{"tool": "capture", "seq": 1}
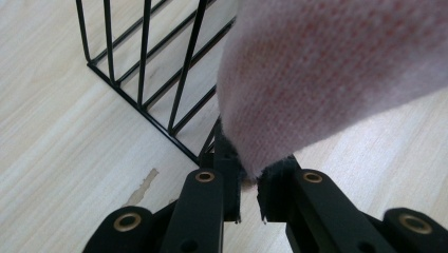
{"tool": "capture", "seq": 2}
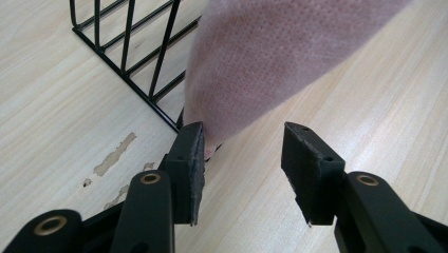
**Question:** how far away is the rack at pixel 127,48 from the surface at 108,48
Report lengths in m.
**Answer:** around 0.044 metres

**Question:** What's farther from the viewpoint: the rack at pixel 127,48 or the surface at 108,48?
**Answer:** the surface at 108,48

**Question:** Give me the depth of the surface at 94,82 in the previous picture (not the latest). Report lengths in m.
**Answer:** around 0.196 metres

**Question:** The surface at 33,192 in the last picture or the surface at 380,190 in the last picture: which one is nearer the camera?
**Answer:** the surface at 380,190 in the last picture

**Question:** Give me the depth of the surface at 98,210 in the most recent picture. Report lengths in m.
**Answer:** around 0.160 metres

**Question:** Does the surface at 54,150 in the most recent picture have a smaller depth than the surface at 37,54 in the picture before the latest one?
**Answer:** yes

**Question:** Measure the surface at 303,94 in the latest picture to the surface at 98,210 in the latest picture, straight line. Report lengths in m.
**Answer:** around 0.187 metres

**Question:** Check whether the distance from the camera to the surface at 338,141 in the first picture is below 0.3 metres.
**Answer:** yes

